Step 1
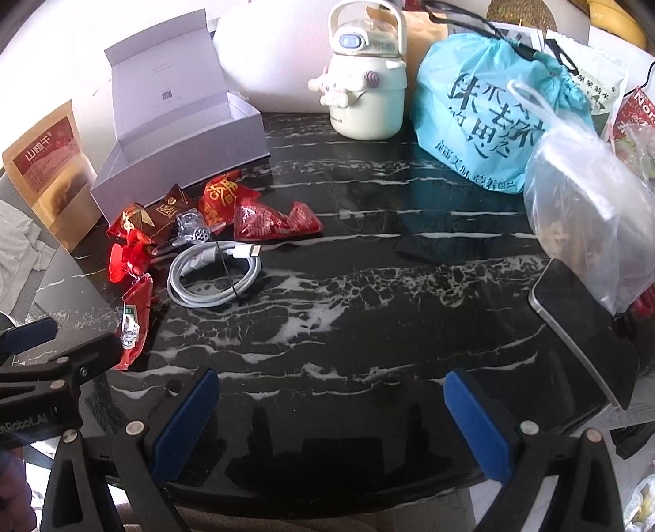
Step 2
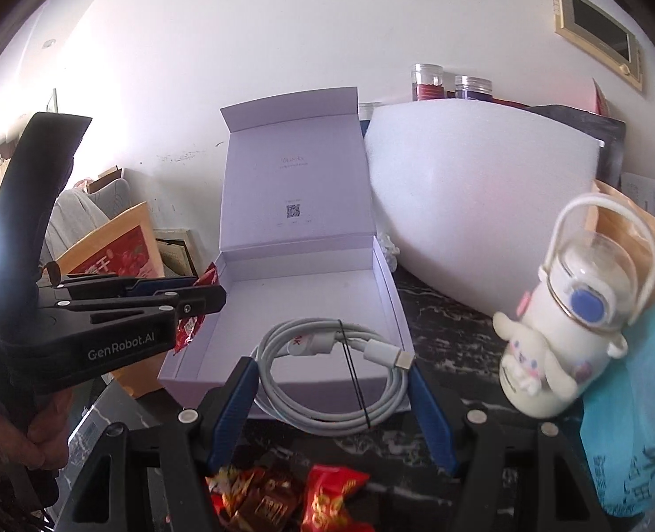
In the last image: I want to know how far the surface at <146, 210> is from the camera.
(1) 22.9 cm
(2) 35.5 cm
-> 1
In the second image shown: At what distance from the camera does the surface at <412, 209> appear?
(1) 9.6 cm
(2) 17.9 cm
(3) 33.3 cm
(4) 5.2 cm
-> 3
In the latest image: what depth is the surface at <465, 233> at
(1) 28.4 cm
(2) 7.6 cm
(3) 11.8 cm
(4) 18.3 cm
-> 1
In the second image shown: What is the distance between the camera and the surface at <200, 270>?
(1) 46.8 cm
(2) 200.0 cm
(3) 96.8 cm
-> 3
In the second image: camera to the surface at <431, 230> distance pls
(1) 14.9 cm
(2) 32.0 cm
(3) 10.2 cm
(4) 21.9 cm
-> 2
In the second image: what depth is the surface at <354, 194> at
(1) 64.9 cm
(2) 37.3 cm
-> 2
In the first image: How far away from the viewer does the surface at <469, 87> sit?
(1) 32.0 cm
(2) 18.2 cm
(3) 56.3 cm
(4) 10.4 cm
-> 2
